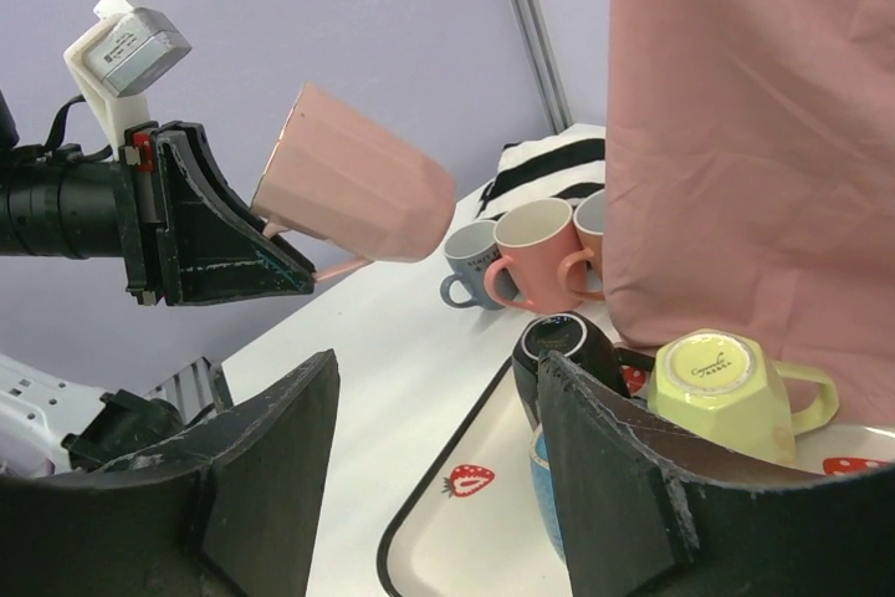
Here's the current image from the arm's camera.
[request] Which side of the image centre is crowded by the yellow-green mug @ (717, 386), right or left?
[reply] right
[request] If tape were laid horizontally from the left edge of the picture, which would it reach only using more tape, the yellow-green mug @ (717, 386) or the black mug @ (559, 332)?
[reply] the yellow-green mug
